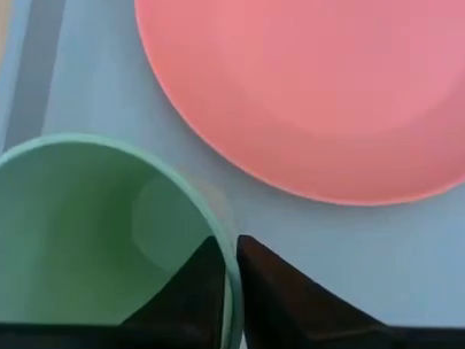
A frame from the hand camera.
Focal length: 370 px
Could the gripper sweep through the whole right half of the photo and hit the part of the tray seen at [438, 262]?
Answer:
Yes
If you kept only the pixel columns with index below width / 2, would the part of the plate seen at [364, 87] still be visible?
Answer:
No
